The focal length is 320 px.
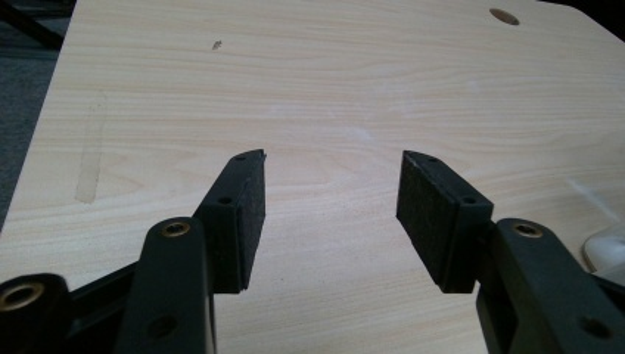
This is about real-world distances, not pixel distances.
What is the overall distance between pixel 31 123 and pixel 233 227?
1151mm

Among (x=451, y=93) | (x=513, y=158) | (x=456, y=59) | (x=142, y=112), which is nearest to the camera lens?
(x=142, y=112)

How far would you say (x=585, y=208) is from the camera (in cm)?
26.5

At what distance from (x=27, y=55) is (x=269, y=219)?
132.4cm

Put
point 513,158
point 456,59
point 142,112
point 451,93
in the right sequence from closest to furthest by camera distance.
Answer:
point 142,112
point 513,158
point 451,93
point 456,59

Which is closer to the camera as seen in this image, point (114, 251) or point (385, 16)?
point (114, 251)

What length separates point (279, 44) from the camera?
0.30m

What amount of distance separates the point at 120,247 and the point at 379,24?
35.1cm

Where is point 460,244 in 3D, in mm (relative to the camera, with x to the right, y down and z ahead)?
(37, 17, 80)

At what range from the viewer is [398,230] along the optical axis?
20.8 centimetres

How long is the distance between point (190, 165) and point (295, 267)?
3.60 inches

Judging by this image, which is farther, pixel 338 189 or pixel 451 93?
pixel 451 93

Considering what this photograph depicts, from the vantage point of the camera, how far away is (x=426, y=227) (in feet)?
0.30

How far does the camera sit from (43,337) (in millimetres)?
52

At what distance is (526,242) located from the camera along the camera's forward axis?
6.8cm

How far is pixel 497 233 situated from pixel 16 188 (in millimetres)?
222

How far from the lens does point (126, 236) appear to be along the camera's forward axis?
0.17 meters

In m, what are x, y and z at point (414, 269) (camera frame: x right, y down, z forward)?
(0.062, 0.056, 0.194)

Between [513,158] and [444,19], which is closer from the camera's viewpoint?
[513,158]

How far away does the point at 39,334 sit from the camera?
5.1cm

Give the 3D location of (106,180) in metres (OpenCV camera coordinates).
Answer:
(-0.118, 0.002, 0.182)

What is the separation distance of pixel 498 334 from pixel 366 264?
123 mm

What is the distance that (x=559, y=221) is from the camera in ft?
0.81
